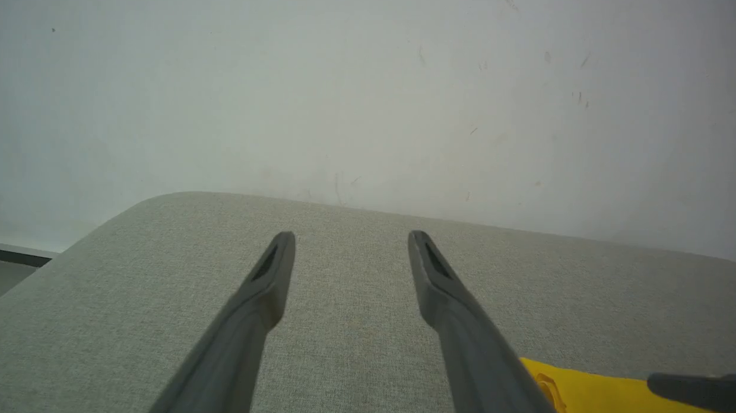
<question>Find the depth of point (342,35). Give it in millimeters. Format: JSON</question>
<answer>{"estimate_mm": 456}</answer>
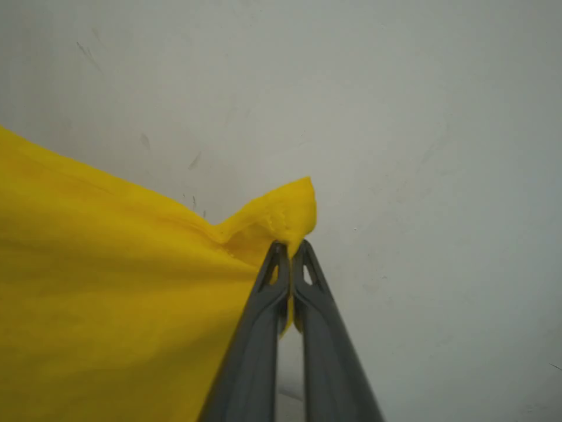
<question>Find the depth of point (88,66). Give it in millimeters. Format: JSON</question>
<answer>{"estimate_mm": 319}</answer>
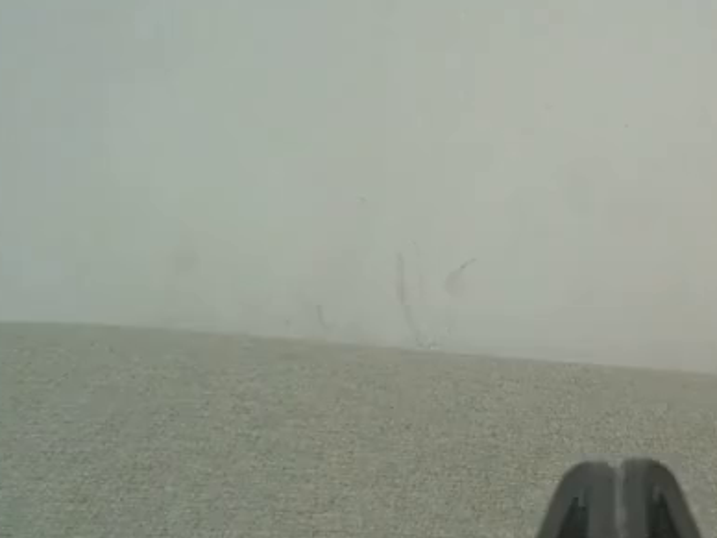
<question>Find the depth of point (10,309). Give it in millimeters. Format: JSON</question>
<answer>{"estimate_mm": 732}</answer>
